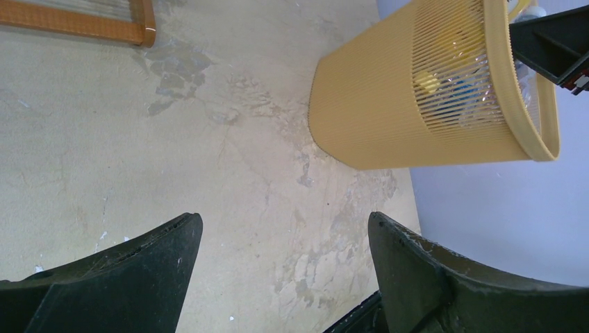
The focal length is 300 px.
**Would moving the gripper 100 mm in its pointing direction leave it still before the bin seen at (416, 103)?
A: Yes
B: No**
A

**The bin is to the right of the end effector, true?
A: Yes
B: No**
A

